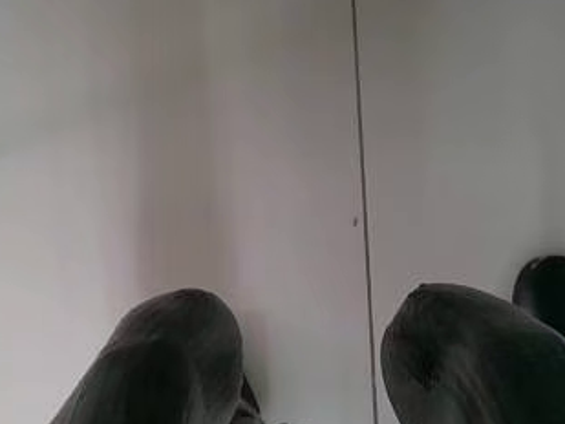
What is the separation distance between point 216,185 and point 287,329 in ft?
0.461

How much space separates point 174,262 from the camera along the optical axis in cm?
64.0

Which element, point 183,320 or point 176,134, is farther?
point 176,134

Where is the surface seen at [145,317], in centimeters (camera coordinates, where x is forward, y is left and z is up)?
(8.8, 1.6, -1.2)

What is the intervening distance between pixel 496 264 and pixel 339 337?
15.3 cm

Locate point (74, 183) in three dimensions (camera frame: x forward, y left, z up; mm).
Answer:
(637, 178, 24)

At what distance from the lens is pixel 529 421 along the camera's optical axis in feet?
0.217

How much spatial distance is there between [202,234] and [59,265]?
4.90 inches

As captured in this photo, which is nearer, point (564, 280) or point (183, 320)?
point (183, 320)

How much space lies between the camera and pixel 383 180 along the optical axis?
663 millimetres

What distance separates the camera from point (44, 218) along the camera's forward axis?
0.632 metres

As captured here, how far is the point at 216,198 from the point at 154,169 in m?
0.059

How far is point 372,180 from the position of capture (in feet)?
2.171

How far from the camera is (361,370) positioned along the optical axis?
65.9cm

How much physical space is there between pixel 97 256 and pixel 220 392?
0.564 metres

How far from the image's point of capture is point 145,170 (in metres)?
0.644

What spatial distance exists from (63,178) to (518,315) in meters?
0.593

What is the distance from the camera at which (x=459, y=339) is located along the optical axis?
8.3cm

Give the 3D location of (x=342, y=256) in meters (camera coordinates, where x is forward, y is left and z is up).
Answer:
(0.653, -0.052, -0.040)

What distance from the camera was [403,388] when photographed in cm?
9.5
